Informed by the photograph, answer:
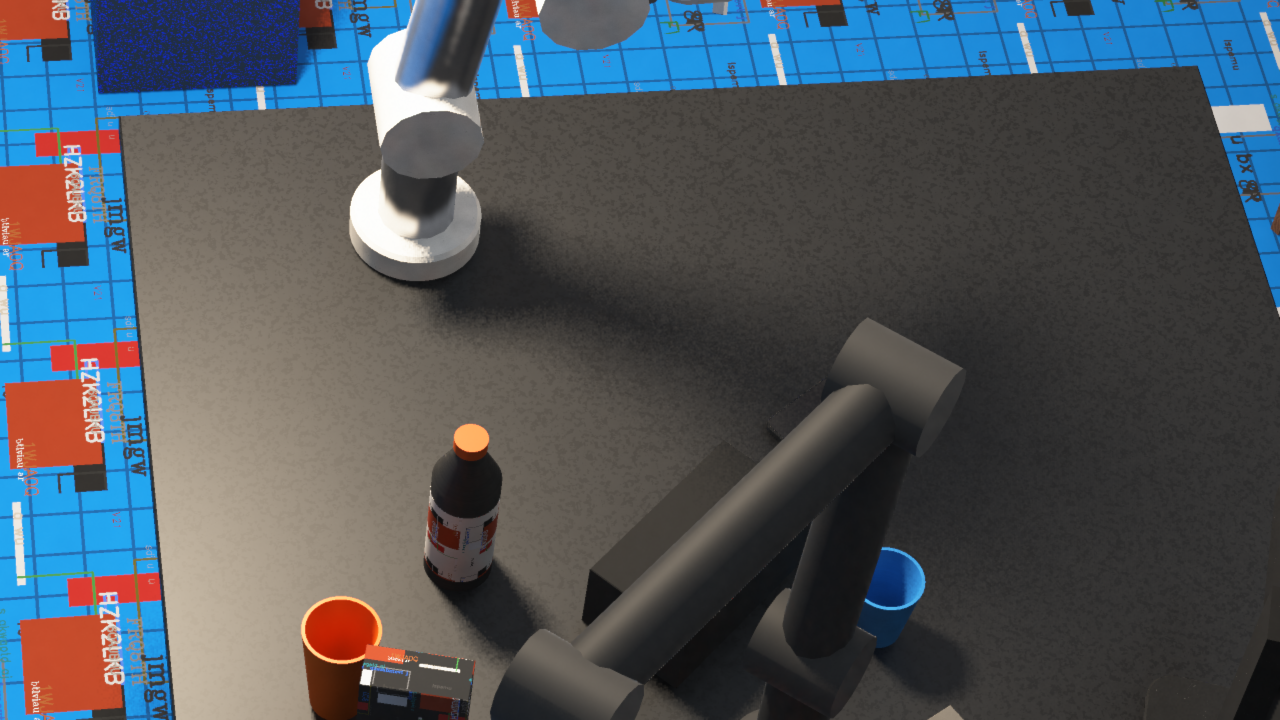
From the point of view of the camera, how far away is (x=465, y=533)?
325.4cm

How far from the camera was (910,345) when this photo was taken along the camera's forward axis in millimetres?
2846

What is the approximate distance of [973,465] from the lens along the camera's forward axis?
3.472m

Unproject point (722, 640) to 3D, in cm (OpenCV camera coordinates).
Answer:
(7.4, 25.1, 331.8)

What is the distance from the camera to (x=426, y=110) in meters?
3.360

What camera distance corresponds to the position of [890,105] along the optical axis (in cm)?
374.2

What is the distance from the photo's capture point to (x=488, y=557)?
3.307 meters

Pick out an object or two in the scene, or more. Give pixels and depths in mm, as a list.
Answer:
- cup (337,653): 3231 mm

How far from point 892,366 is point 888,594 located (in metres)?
0.557

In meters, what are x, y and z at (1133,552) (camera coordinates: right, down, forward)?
(0.456, 0.178, 3.429)

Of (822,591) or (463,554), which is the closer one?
(822,591)

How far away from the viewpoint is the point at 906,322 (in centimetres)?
357.0

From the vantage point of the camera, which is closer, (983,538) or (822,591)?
(822,591)

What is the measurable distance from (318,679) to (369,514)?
0.236 meters

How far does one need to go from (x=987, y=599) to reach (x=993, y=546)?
0.198ft

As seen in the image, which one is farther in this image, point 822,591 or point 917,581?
point 917,581

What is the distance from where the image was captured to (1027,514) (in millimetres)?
3443

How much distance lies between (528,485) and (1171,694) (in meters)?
0.612
